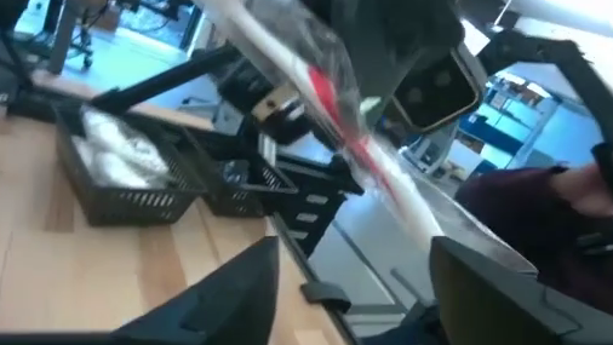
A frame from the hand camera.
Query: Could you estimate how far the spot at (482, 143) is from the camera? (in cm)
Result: 422.6 cm
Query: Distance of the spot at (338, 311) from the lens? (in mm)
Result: 426 mm
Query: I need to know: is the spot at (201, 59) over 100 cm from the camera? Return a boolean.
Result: false
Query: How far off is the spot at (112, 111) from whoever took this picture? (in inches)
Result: 20.6 in
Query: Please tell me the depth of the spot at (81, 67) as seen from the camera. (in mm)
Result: 2729 mm
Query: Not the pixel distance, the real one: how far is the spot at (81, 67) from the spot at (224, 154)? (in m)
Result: 2.621 m
